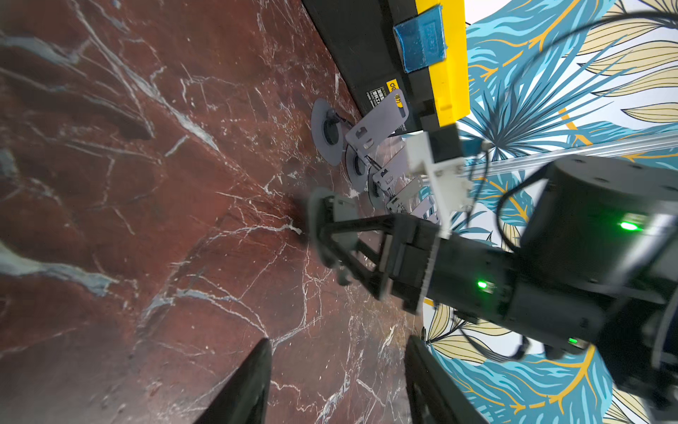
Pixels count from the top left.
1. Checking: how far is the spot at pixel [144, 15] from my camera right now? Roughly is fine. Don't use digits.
one hundred forty-seven millimetres
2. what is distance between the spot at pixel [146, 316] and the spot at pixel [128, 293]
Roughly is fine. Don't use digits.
sixteen millimetres
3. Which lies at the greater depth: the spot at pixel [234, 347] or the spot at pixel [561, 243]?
the spot at pixel [234, 347]
